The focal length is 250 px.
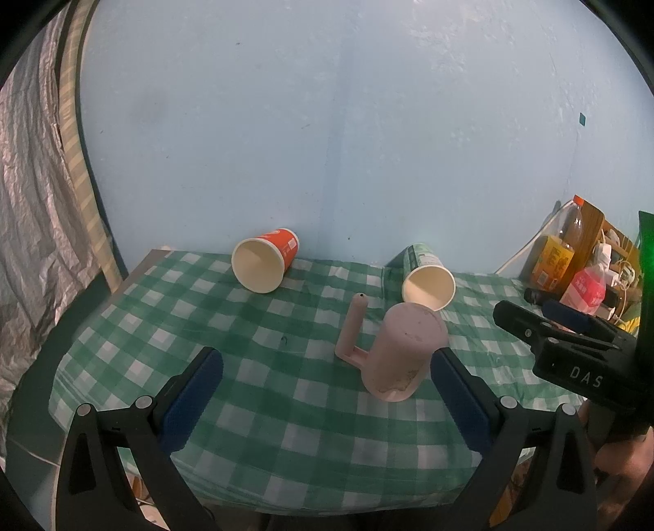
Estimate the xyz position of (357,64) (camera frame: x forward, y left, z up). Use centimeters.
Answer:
(28.4, -5.0, 32.5)

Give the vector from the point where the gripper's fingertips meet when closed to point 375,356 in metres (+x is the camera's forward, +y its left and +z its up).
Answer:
(0.114, -0.051, -0.049)

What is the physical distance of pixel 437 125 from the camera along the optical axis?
338mm

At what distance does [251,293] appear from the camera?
38.1cm

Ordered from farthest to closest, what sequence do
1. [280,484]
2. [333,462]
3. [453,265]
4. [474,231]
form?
[453,265], [474,231], [333,462], [280,484]

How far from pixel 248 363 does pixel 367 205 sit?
319 mm

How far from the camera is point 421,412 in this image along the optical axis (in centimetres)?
24.4

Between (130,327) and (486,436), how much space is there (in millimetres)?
404

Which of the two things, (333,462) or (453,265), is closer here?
(333,462)

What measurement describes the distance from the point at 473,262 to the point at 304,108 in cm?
46.7

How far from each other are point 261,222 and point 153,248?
0.881 ft

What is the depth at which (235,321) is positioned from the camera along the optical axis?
1.080 feet

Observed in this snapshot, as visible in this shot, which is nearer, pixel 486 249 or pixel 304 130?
pixel 304 130

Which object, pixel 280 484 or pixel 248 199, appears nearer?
pixel 280 484

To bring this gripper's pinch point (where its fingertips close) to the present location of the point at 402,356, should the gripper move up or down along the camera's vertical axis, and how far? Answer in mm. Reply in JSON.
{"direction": "down", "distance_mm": 40}

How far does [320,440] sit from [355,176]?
0.383m

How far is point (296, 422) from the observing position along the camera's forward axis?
22.6 centimetres

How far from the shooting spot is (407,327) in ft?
0.735

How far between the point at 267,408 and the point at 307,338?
0.112 meters

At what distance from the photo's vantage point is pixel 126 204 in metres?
0.398

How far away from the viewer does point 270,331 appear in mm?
324

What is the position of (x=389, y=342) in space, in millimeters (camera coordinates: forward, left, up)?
(220, -59, -62)

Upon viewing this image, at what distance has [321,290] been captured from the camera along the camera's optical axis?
40.7 centimetres

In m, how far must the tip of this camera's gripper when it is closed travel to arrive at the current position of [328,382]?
0.167

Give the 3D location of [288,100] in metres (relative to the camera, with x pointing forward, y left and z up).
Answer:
(0.320, 0.056, 0.273)

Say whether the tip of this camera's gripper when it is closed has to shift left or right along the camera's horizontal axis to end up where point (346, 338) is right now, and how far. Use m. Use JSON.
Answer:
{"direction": "right", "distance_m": 0.026}

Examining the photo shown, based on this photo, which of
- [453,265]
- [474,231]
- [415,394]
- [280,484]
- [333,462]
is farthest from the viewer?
[453,265]
